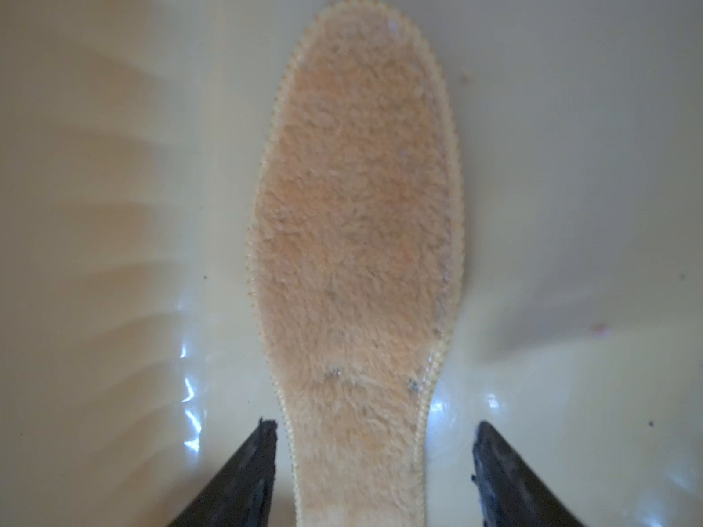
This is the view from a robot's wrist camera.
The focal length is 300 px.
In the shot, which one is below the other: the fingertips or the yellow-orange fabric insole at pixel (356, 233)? the fingertips
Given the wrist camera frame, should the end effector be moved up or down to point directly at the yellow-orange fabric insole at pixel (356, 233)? up
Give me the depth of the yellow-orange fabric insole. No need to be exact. 10 cm
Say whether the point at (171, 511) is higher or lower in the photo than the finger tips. lower
